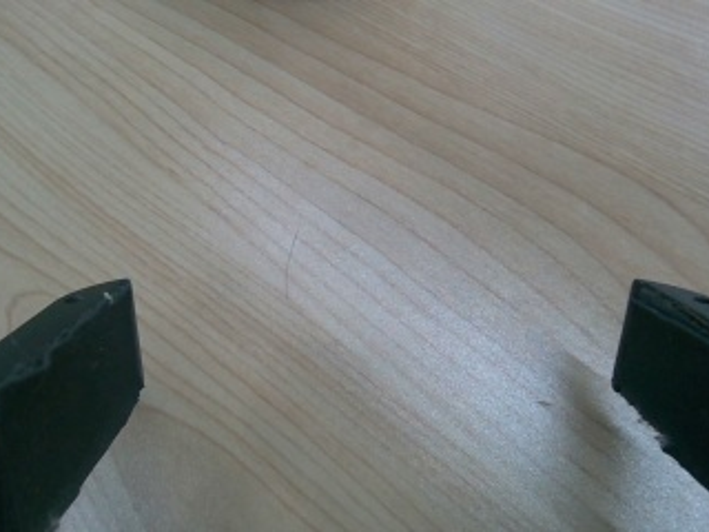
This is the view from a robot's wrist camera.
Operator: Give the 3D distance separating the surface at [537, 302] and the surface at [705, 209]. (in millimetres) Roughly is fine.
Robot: 51 mm.
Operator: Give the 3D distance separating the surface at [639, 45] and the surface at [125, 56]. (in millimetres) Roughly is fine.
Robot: 180 mm.
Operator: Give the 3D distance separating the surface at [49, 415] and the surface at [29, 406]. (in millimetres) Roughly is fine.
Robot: 4 mm.
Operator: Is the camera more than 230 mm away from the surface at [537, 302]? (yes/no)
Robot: No.
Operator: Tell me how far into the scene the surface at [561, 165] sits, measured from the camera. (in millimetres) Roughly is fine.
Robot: 136 mm.
